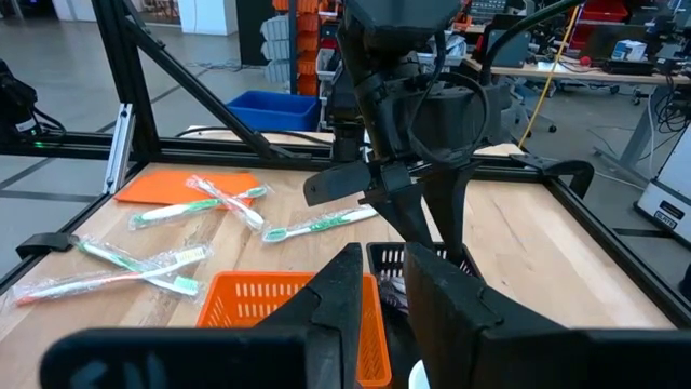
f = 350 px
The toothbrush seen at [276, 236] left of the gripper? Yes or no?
yes
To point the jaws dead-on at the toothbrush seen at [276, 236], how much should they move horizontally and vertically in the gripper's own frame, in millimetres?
left 105; down 158
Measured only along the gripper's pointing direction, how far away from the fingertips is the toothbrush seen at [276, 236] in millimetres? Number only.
322
